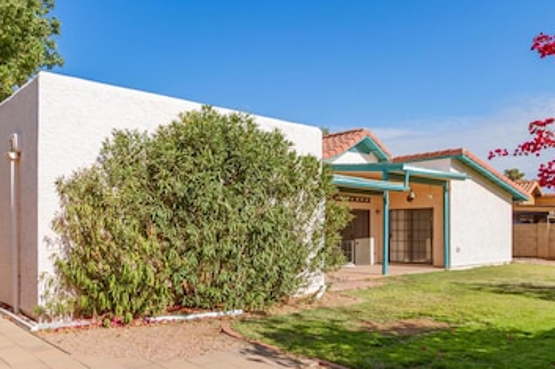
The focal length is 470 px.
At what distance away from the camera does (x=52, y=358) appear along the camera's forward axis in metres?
5.94

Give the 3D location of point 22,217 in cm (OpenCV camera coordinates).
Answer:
(-458, 62, 848)

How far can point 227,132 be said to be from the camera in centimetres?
917

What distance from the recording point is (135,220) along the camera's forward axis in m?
8.02

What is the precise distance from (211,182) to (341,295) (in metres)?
4.96

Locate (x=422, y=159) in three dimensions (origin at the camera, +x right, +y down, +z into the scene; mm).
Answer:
(6243, -1011, 20458)

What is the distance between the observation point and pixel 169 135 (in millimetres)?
8700

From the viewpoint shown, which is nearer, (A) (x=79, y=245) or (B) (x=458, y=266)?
(A) (x=79, y=245)

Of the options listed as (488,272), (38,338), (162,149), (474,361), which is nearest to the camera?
(474,361)

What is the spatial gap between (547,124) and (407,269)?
13.9 meters

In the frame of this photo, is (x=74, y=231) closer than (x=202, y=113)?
Yes

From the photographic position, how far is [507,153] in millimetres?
6341

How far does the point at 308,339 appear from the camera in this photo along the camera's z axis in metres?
7.12

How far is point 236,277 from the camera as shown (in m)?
8.91

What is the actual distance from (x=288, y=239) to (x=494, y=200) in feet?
51.9

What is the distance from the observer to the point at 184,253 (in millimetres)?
8464

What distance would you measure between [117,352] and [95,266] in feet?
5.93

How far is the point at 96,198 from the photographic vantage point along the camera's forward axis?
25.9 feet

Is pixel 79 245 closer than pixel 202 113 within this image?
Yes

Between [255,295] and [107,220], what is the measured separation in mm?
3158

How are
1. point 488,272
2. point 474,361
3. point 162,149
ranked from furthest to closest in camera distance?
point 488,272, point 162,149, point 474,361

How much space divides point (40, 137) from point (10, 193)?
199cm

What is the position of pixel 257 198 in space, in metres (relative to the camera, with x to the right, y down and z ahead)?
(-0.40, 0.31, 9.24)
